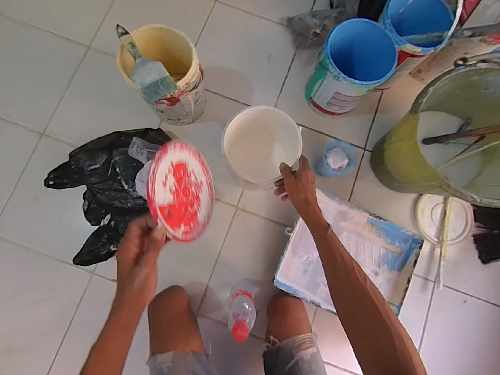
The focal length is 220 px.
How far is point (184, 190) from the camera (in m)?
0.391
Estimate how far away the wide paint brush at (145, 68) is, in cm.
48.8
